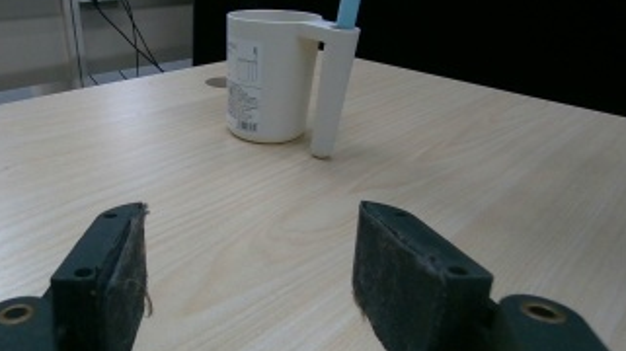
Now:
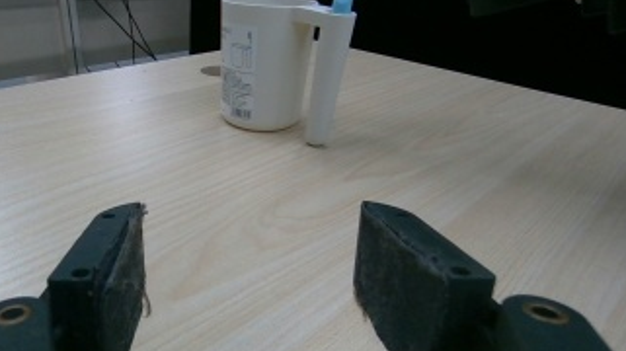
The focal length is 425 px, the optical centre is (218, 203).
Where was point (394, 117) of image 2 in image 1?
[398, 128]
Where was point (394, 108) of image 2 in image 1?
[398, 118]
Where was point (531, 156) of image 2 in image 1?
[535, 167]
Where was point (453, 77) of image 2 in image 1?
[456, 86]
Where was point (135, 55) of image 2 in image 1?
[139, 64]
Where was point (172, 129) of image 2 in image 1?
[179, 142]
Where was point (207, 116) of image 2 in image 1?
[213, 128]
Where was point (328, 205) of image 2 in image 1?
[335, 218]
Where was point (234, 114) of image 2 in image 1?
[241, 127]
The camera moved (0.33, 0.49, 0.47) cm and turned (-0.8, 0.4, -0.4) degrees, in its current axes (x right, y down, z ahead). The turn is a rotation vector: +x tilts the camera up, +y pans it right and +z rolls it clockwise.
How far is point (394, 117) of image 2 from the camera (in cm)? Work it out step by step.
In image 1: (398, 128)
Lens distortion: small
Corrected for the turn = (398, 128) rotated by (0.8, -0.4, 0.4) degrees = (396, 123)
Shift in y = 123 − 117 = 6 px, too small to triangulate
Estimated depth ≈ 39.9 cm
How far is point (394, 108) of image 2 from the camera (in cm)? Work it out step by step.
In image 1: (398, 118)
Lens distortion: small
Corrected for the turn = (398, 118) rotated by (0.8, -0.4, 0.4) degrees = (396, 113)
Shift in y = 113 − 108 = 5 px, too small to triangulate
Estimated depth ≈ 42.4 cm
